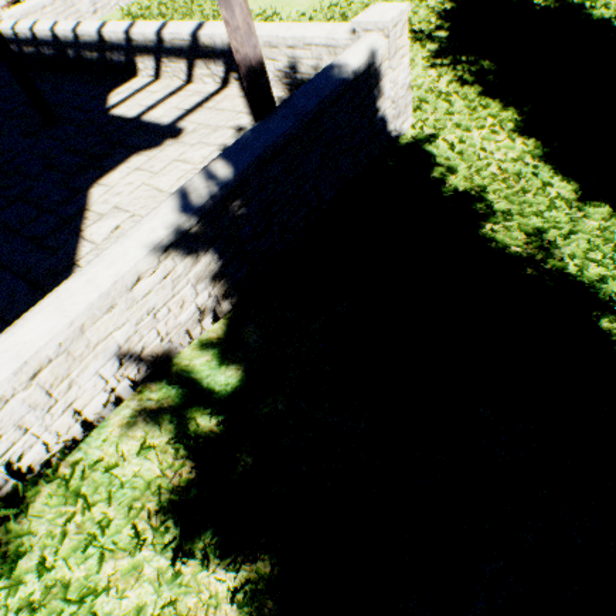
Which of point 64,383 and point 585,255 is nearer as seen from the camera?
point 64,383

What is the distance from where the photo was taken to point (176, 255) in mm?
3242

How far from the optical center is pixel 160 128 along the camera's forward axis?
5953 millimetres

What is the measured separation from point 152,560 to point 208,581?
33cm

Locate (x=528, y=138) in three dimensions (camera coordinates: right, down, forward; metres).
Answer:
(2.79, -2.17, 5.55)

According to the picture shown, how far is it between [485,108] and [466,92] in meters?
0.47

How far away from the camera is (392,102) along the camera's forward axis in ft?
16.2

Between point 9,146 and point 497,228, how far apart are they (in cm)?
701

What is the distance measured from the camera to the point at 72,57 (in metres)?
8.22

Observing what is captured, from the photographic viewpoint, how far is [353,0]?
886 centimetres

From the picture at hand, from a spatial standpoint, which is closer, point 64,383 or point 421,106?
point 64,383

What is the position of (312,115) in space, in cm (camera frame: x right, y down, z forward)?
(4, -172, 386)

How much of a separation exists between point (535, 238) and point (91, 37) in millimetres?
7827

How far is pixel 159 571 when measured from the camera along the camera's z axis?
2567mm

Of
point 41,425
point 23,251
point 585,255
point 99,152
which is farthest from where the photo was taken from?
point 99,152

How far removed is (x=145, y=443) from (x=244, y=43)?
299cm

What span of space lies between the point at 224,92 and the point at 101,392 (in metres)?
4.83

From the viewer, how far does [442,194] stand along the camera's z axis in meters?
4.94

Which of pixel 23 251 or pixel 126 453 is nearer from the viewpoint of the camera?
pixel 126 453

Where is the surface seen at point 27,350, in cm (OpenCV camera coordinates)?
(-161, 23, 263)

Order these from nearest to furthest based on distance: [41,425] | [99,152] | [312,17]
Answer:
[41,425], [99,152], [312,17]

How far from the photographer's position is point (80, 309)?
9.10 ft

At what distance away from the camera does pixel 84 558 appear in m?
2.62
